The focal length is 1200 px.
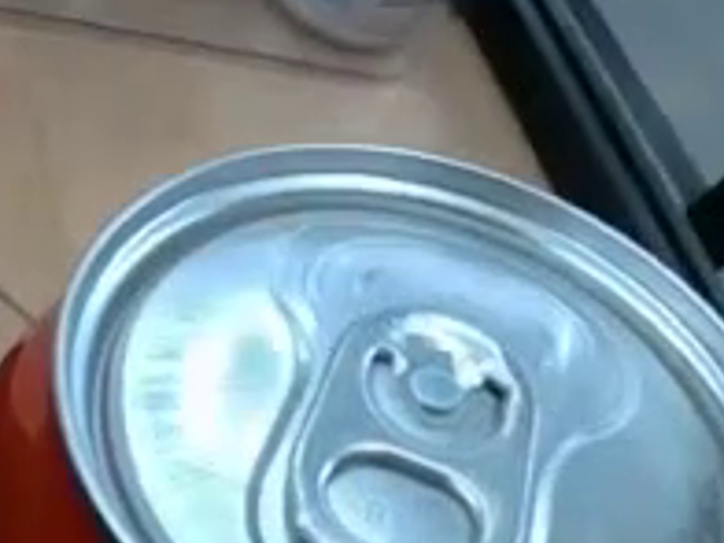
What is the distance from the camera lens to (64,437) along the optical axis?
72mm

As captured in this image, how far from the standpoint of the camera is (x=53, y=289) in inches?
9.46

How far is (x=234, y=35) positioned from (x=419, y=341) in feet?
0.760

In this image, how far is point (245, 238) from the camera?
8.8 cm

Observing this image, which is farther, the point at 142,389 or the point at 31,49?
the point at 31,49

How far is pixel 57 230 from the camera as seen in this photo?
248 mm

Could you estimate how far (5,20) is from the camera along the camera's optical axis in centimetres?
27.1

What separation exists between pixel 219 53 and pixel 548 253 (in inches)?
8.51

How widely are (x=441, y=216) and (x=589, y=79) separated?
0.855 feet

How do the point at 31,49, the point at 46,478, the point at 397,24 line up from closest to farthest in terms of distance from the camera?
the point at 46,478 < the point at 31,49 < the point at 397,24

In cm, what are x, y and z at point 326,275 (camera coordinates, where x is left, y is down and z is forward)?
(0.3, 0.0, 8.8)

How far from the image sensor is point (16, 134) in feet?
0.838

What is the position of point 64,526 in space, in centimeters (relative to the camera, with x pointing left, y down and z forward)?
(1.8, 1.5, 7.2)

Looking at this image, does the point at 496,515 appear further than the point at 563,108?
No

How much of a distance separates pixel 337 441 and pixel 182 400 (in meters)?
0.010

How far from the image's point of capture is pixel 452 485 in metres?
0.078

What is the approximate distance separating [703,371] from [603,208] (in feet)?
0.798

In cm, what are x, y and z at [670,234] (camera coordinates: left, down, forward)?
(-8.0, -1.0, 32.6)

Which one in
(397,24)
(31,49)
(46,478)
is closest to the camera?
(46,478)

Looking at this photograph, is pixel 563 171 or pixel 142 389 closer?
pixel 142 389

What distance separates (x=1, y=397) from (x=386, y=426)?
0.028 meters

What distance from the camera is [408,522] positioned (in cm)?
7.6

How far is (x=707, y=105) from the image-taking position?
1964mm
